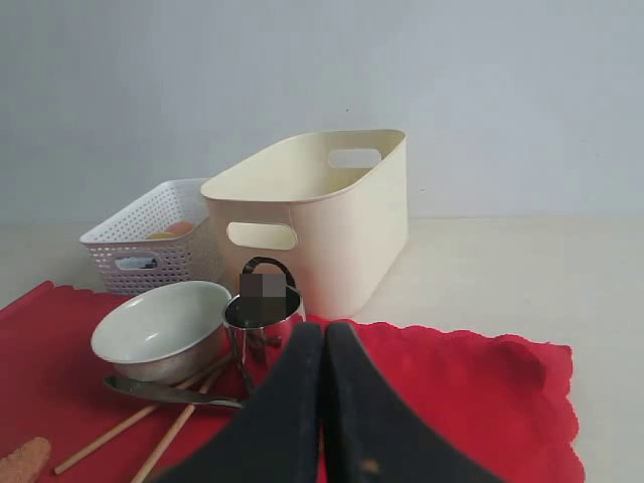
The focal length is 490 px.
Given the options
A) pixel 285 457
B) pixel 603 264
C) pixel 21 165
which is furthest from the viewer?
pixel 21 165

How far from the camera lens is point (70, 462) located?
0.345m

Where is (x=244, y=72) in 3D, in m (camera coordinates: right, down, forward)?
(-0.098, -0.183, 0.640)

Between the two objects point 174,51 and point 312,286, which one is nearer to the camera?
point 312,286

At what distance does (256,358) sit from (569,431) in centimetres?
20.9

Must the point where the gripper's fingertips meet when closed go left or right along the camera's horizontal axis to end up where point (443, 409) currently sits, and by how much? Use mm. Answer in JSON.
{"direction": "right", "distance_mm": 82}

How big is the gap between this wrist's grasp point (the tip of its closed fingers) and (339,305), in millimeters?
347

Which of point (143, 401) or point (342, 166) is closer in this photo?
point (143, 401)

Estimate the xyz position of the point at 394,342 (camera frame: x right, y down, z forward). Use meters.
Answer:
(0.060, 0.103, 0.403)

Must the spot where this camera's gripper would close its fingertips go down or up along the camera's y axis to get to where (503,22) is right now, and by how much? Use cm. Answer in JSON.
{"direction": "up", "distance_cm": 23.9}

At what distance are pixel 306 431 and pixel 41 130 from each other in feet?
2.725

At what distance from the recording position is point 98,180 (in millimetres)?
786

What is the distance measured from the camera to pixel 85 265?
0.695 m

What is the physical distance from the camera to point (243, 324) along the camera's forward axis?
0.380 m

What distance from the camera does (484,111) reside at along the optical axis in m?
0.587

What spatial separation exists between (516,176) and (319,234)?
0.316 meters

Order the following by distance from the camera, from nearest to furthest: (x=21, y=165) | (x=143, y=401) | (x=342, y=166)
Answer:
(x=143, y=401) → (x=342, y=166) → (x=21, y=165)

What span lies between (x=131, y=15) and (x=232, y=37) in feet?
0.459

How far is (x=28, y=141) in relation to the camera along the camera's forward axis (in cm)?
78.4

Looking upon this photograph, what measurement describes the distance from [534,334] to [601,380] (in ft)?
0.211

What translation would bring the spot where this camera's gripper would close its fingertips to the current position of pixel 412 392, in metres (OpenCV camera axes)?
(0.065, 0.093, 0.230)

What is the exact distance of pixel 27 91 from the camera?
0.740m

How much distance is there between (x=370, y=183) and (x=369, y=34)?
0.221 meters

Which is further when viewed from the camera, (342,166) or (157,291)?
(342,166)

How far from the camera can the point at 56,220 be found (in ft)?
2.788

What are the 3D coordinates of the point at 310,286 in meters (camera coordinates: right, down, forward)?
(-0.009, 0.064, 0.450)

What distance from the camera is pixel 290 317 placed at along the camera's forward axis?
36.0 centimetres
